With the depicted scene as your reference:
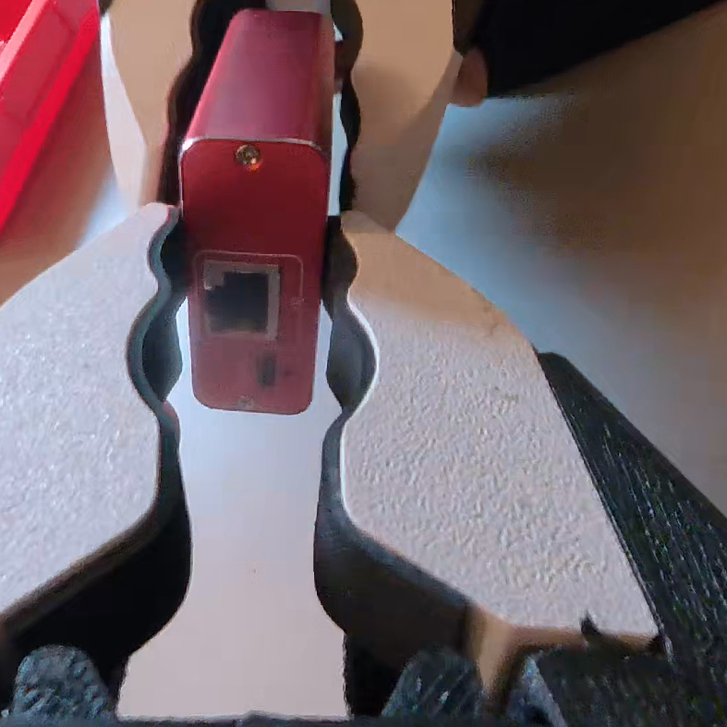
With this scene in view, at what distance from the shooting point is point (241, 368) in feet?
0.44

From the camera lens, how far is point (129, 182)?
158 millimetres

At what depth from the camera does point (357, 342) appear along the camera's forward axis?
98 millimetres

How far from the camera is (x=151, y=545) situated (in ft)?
0.23

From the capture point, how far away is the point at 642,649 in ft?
0.23

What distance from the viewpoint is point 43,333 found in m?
0.09

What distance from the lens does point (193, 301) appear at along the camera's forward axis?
0.12m

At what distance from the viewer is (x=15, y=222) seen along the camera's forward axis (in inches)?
14.15

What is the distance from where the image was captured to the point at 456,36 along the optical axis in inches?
6.56
